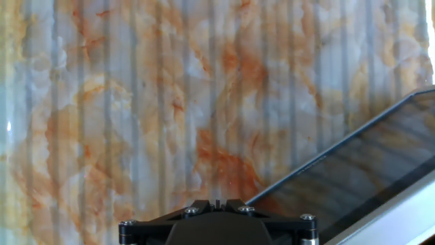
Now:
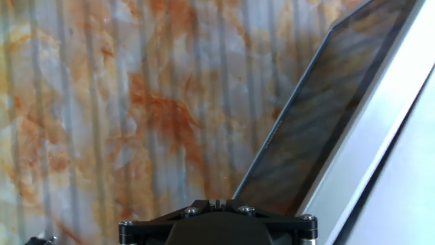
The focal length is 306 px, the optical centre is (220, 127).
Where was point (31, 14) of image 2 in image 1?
[106, 65]
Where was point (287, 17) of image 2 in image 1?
[361, 78]
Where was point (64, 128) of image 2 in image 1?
[131, 179]
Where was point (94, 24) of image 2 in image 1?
[166, 78]
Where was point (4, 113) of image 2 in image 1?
[73, 161]
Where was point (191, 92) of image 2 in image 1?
[258, 149]
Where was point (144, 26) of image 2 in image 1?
[215, 81]
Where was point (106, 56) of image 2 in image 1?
[176, 110]
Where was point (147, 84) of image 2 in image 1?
[215, 140]
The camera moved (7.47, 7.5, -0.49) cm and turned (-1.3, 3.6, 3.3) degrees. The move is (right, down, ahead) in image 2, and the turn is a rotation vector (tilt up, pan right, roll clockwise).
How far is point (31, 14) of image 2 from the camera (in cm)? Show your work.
In image 1: (106, 65)
Lens distortion: small
Without the rotation = (106, 65) rotated by (1.3, -3.6, -3.3) degrees = (79, 63)
Disparity in y = 63 - 14 = 49 px
Pixels from centre = 63 - 127 = -64 px
Depth = (focal length * move down - pixels from centre * move ahead) / disparity = (306 * 7.5 - (-64) * (-0.49)) / 49 = (2295 - 31.36) / 49 = 2263.64 / 49 = 46.2 cm
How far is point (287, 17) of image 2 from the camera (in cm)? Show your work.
In image 1: (361, 78)
Lens distortion: small
Without the rotation = (361, 78) rotated by (1.3, -3.6, -3.3) degrees = (336, 65)
Disparity in x = 336 - 287 = 49 px
Pixels from centre = 336 - 220 = 116 px
Depth = (focal length * move right - pixels from centre * move ahead) / disparity = (306 * 7.47 - 116 * (-0.49)) / 49 = (2285.82 - (-56.84)) / 49 = 2342.66 / 49 = 47.8 cm
